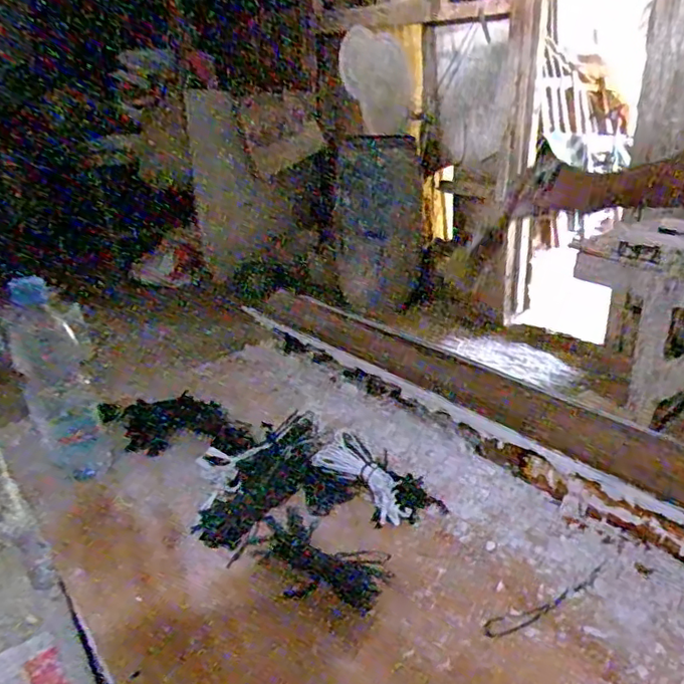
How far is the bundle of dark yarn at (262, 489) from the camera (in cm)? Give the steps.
Endpoints: (193, 533), (312, 419)
Physical span ≈ 18.2 cm
Span in the image = √((312 − 193)² + (533 − 419)²) = 165 px
Focal length ≈ 570 px
Distance from the camera = focal length × physical span / span in the image = 570 × 18.2 / 165 = 62.9 cm
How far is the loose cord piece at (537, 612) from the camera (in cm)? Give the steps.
Endpoints: (482, 631), (601, 572)
Physical span ≈ 12.2 cm
Span in the image = √((601 − 482)² + (631 − 572)²) = 133 px
Distance from the camera = focal length × physical span / span in the image = 570 × 12.2 / 133 = 52.3 cm
